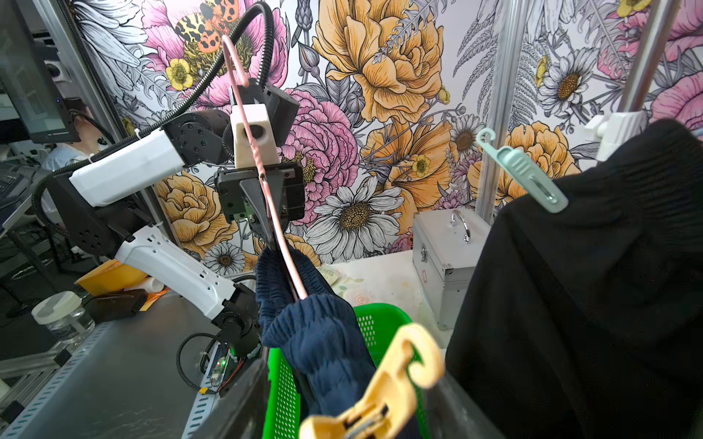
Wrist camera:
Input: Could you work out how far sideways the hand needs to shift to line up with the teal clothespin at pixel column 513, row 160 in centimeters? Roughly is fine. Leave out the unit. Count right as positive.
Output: 11
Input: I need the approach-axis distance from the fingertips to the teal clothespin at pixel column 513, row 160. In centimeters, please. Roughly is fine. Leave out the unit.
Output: 11
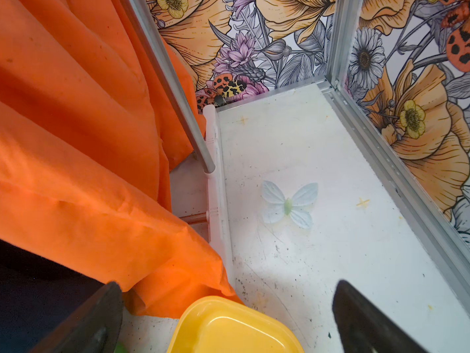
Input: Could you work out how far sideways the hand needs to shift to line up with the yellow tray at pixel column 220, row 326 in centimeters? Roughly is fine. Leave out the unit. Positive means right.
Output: -1
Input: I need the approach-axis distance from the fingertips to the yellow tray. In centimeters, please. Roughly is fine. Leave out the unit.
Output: 13
